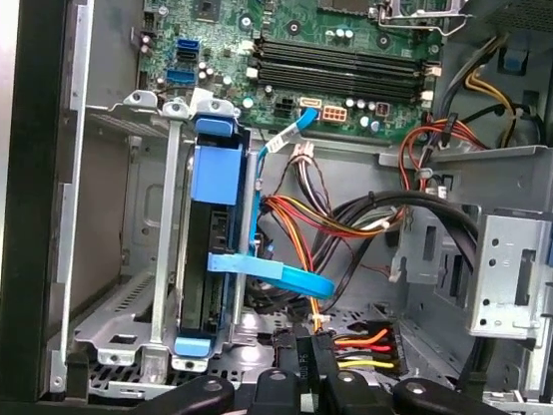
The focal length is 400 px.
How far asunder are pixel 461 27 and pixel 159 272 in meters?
0.29

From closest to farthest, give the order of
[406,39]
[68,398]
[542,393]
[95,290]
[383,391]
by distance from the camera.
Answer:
[383,391] → [68,398] → [542,393] → [95,290] → [406,39]

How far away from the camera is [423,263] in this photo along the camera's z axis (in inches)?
11.92

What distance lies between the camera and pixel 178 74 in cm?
31.5

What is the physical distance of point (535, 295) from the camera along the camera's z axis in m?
0.20

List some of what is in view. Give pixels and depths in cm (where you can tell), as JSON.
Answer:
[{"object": "flat blue cable", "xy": [274, 271]}, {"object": "metal drive cage", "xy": [143, 288], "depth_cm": 28.4}, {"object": "disk", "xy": [216, 176], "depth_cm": 18.7}]

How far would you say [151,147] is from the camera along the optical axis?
1.104ft

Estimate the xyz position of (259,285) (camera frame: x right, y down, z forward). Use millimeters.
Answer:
(-13, 57, 290)

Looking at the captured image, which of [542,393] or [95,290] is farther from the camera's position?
[95,290]

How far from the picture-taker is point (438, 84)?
1.120 feet

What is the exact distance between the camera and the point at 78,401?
0.581ft

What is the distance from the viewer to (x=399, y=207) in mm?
314

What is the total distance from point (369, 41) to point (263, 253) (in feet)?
0.65

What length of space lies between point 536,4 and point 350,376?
0.956ft

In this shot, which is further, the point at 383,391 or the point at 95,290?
the point at 95,290

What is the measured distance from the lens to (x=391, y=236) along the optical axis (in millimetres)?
358

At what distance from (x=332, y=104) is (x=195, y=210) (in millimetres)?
185

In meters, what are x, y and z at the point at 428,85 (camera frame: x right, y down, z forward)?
(0.122, -0.098, 0.315)
